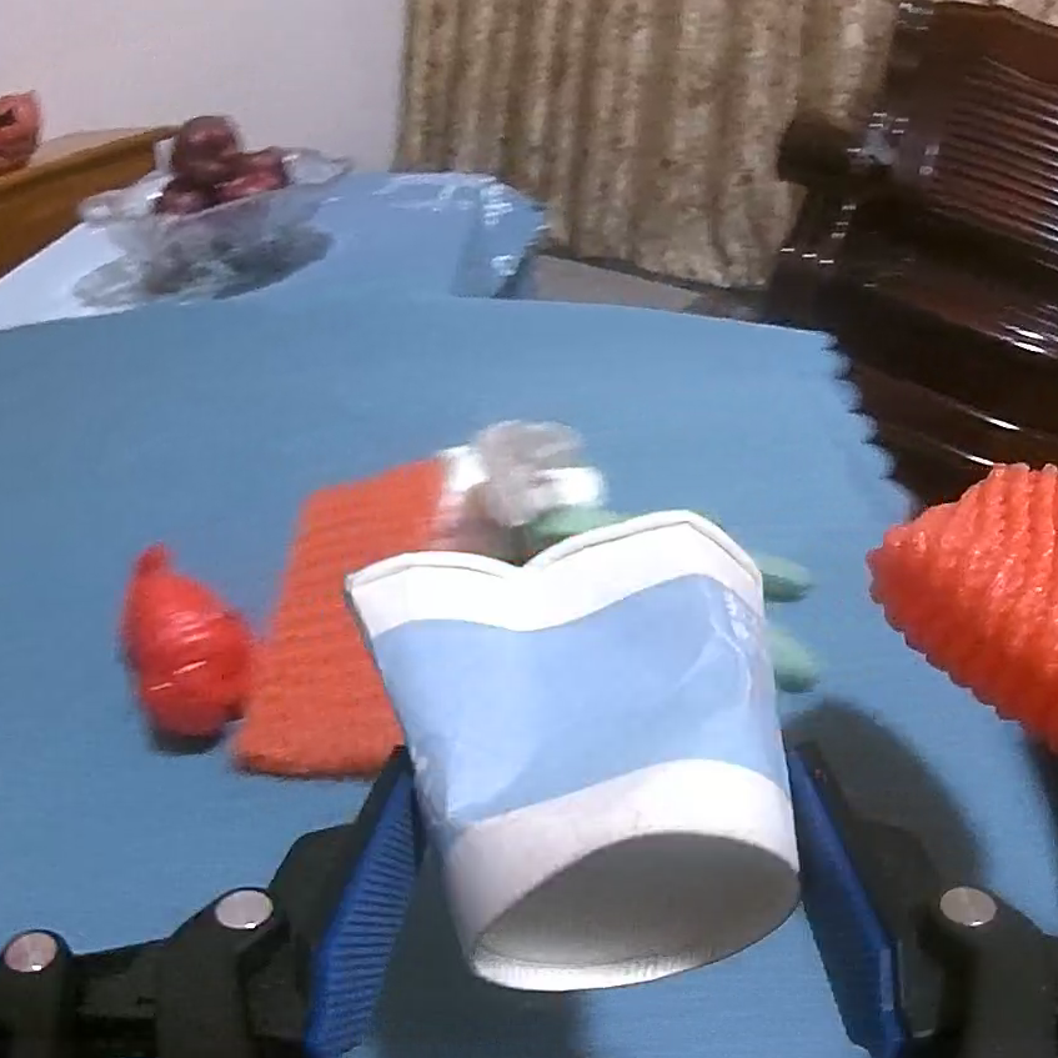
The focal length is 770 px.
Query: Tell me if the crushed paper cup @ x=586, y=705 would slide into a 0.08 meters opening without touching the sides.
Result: Yes.
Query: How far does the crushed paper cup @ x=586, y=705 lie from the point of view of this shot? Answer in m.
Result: 0.110
